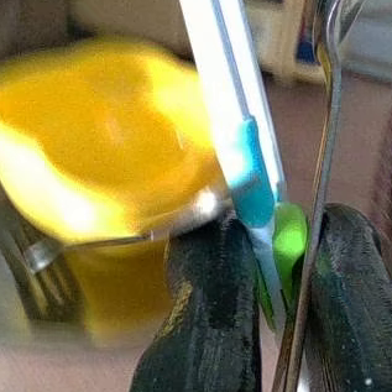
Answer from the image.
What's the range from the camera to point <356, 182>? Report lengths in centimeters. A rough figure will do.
30 cm
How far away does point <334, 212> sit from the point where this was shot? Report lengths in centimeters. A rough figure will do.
9 cm
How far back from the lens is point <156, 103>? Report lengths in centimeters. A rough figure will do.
24 cm
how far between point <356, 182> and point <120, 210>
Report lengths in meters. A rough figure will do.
0.18 m
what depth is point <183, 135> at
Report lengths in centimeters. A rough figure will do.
22 cm
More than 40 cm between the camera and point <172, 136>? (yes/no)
no
